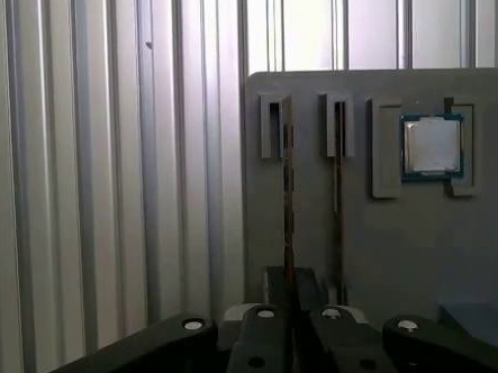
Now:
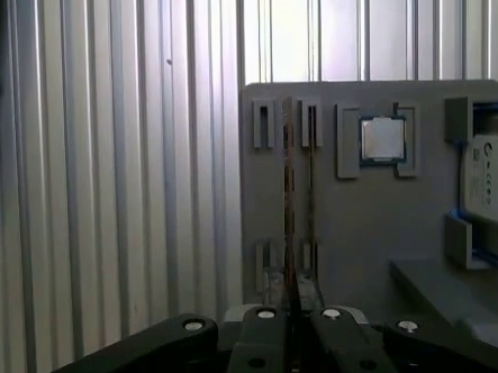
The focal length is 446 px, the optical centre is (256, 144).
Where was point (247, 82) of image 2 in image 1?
[252, 71]
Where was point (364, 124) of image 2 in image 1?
[408, 126]
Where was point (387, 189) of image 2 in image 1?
[435, 211]
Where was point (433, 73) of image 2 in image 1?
[494, 61]
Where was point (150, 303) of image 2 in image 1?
hidden
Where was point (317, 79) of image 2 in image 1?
[343, 67]
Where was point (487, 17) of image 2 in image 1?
out of view
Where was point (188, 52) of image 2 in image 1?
[173, 31]
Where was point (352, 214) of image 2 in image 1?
[390, 244]
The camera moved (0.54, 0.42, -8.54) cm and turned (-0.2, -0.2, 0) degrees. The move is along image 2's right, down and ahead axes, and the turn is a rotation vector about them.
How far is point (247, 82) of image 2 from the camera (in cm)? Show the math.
In image 1: (252, 71)
Lens distortion: small
With the camera's turn undone = (252, 71) rotated by (0.2, 0.2, 0) degrees = (254, 69)
Shift in y = 69 − 82 = -13 px
Pixels from centre = 69 − 144 = -75 px
Depth = (focal length × move down − pixels from centre × move ahead) ÷ shift = (446 × 0.42 − (-75) × (-8.54)) ÷ (-13) = (187.32 − 640.5) ÷ (-13) = -453.18 ÷ (-13) = 34.9 cm
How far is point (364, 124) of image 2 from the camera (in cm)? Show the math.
In image 1: (408, 126)
Lens distortion: small
With the camera's turn undone = (408, 126) rotated by (0.2, 0.2, 0) degrees = (410, 124)
Shift in x = 410 − 364 = 46 px
Pixels from centre = 410 − 256 = 154 px
Depth = (focal length × move right − pixels from centre × move ahead) ÷ shift = (446 × 0.54 − 154 × (-8.54)) ÷ 46 = (240.84 − (-1315.16)) ÷ 46 = 1556 ÷ 46 = 33.8 cm
